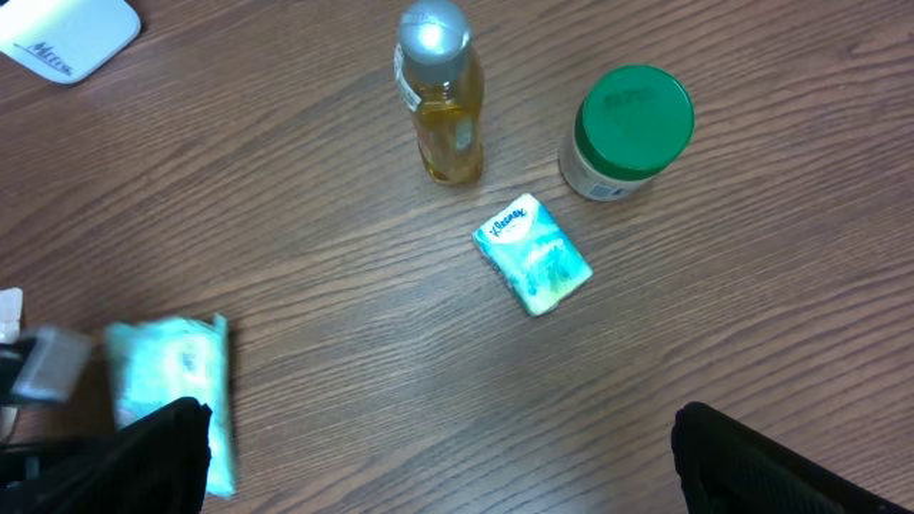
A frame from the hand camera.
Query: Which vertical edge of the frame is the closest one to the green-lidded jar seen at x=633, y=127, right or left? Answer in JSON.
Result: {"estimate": "right"}
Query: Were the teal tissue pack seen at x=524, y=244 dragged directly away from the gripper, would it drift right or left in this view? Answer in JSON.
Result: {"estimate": "right"}
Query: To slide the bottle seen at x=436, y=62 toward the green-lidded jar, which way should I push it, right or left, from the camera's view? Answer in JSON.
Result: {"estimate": "right"}
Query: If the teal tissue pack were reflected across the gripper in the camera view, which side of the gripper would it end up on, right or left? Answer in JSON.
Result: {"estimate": "left"}
